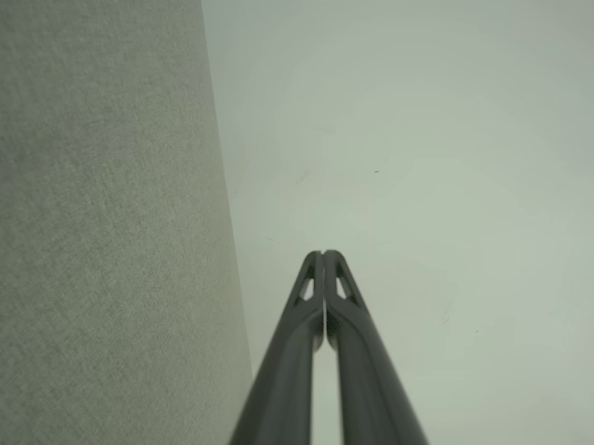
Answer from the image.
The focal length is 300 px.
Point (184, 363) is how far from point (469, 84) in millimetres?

557

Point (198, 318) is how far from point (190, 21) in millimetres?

254

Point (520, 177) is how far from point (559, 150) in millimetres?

78

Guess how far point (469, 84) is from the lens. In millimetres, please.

477

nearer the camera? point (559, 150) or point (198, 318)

point (198, 318)

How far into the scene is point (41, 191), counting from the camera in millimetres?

127

